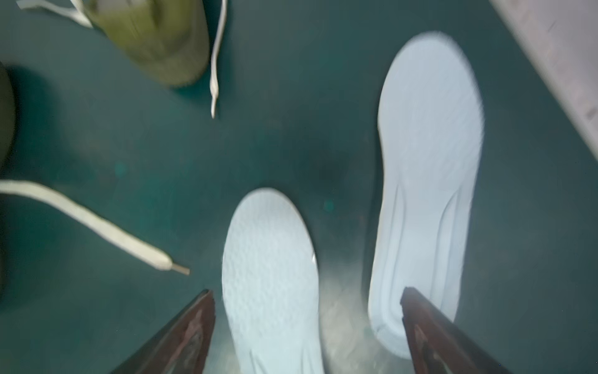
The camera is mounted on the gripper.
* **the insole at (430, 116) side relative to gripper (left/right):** right
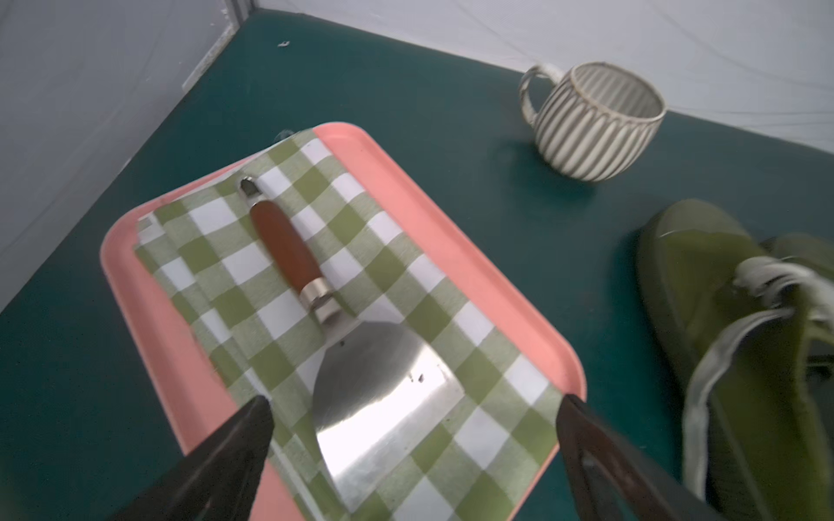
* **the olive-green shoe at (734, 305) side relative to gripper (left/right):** right
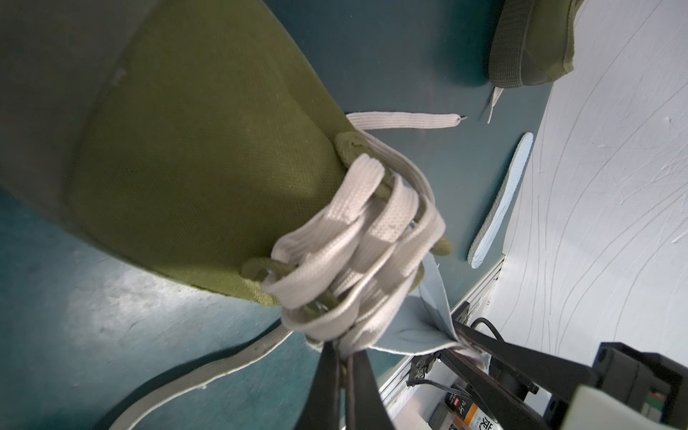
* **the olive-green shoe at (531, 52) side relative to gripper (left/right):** right
